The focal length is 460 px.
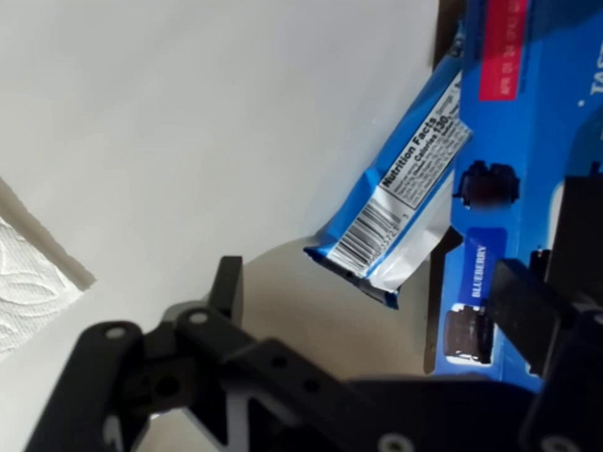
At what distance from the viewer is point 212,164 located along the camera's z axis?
20.0cm

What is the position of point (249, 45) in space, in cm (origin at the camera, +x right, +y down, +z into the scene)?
(-2.2, -7.5, 19.0)

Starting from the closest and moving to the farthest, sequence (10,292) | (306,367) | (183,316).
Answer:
(306,367), (183,316), (10,292)

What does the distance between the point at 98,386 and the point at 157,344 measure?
0.077ft

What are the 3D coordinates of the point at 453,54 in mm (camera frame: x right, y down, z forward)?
(60, -68, 186)

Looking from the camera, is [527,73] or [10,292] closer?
[527,73]

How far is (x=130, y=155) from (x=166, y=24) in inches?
2.16

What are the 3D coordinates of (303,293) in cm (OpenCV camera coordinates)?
(0.1, 3.3, 22.5)

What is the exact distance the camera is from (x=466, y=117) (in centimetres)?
18.2

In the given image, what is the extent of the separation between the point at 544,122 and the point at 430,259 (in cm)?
7.2

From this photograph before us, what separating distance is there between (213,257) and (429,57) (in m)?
0.13

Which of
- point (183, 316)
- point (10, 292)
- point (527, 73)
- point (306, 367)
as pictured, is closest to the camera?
point (306, 367)

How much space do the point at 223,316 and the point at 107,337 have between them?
0.094 ft

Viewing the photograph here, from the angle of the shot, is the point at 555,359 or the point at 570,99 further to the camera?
the point at 570,99

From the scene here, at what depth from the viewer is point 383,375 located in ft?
0.81

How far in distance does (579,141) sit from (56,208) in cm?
21.3

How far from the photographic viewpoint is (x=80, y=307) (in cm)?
20.6

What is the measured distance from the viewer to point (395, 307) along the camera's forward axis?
0.702ft

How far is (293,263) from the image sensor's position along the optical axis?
22.0 cm

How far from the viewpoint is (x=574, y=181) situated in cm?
18.7

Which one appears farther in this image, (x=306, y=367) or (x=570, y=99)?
(x=570, y=99)

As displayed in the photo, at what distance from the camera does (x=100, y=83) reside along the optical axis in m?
0.18

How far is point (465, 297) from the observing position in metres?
0.20
